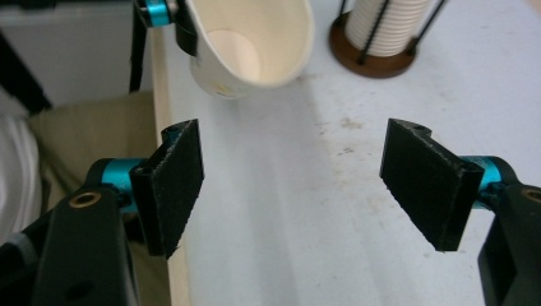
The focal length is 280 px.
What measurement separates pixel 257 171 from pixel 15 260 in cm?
19.9

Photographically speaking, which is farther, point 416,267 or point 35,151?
point 35,151

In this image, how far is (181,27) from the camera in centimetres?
14.9

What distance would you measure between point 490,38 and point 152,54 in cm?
42.2

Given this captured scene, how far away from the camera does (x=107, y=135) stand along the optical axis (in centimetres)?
37.1

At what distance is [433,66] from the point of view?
32.7cm

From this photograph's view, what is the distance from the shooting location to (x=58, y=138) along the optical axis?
0.357 m

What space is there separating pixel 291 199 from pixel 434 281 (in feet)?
0.430

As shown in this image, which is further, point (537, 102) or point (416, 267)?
point (537, 102)

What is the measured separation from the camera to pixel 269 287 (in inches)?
8.38

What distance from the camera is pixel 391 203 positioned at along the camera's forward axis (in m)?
0.248

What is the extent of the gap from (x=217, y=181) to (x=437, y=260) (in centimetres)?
19.7

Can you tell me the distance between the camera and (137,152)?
14.60 inches

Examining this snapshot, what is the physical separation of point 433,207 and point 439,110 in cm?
26.4

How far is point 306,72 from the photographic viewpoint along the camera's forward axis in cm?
31.3

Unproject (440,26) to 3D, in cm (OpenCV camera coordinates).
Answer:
(22.5, -16.7, 36.2)

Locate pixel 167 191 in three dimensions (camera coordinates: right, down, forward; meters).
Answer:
(-0.030, 0.011, 0.080)

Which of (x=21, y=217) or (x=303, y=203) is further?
(x=21, y=217)

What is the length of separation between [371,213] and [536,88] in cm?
26.6

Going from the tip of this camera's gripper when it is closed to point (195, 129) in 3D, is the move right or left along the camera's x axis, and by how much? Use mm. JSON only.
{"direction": "left", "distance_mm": 38}

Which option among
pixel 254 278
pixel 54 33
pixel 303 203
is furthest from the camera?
pixel 54 33

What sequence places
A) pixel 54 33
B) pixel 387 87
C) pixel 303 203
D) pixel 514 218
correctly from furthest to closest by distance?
pixel 54 33 > pixel 387 87 > pixel 303 203 > pixel 514 218

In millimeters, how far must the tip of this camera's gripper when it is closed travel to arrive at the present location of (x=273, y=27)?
100

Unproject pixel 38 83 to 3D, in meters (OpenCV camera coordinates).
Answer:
(-0.405, -0.121, 0.482)

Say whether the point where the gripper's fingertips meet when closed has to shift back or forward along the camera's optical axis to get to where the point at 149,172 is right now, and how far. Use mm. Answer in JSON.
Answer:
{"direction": "back", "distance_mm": 38}

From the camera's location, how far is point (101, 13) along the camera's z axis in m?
1.233

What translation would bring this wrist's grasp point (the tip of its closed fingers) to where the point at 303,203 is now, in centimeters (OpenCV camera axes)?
(2.0, 3.8, 13.1)
